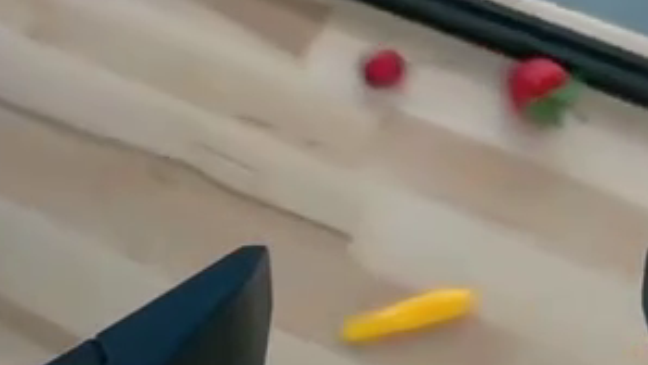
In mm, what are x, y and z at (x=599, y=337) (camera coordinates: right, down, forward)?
(135, 77, 338)

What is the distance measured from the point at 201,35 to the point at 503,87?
0.581 ft

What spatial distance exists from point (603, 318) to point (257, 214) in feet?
0.607

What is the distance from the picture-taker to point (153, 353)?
72 millimetres

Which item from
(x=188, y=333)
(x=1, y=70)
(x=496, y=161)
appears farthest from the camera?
(x=1, y=70)

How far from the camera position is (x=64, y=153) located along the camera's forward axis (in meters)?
0.412

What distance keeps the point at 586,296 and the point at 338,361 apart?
0.419 feet

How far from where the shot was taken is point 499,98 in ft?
1.258

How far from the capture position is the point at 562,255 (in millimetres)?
353

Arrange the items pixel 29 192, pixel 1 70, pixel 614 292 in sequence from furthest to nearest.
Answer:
1. pixel 1 70
2. pixel 29 192
3. pixel 614 292

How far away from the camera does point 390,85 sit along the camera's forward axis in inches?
15.27

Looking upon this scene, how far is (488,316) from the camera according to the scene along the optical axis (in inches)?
13.79

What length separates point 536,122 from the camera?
375 mm

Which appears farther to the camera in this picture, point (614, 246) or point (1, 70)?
point (1, 70)

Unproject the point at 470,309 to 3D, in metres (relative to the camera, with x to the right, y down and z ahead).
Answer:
(0.074, 0.064, 0.352)

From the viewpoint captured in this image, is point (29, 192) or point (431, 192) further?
point (29, 192)

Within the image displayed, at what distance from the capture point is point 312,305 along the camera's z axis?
36.5 cm

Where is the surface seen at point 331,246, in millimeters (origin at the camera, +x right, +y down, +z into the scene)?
(5, 33, 373)

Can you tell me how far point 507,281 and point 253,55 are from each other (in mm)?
191

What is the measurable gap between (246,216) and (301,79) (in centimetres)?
8.3

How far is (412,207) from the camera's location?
14.67 inches

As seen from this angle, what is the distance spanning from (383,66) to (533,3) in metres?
0.099

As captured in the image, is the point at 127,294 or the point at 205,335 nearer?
the point at 205,335
